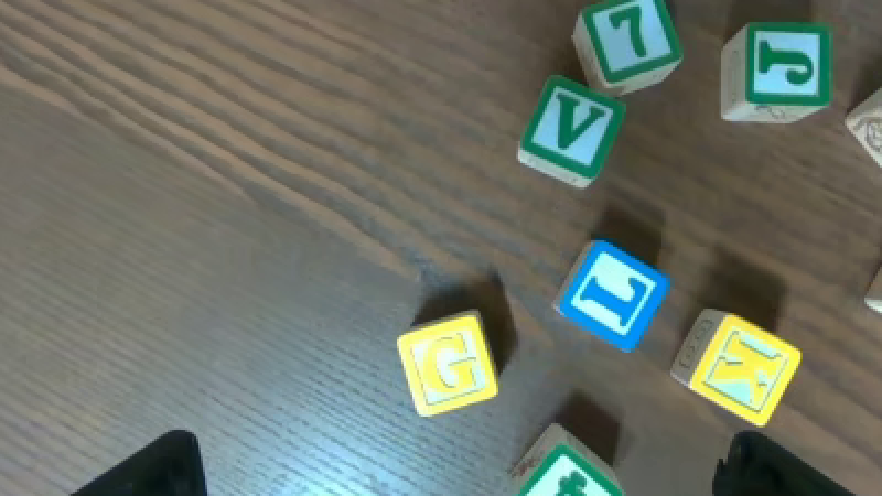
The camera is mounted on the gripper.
Switching this landscape shot to portrait by rotating it 90 degrees to the left, is the cube seen at column 622, row 34 above or below the yellow block seen at column 446, row 362?
[A] above [B] below
A
If the arm picks up the cube seen at column 622, row 34 and sets it down on the yellow block seen at column 446, row 362, is its sideways motion in the image rightward?
[A] yes [B] no
B
Cropping away the upper part of the picture bit by bit, which of the yellow block seen at column 446, row 362 or the cube seen at column 622, row 34 is the last to remain?
[A] the yellow block [B] the cube
A
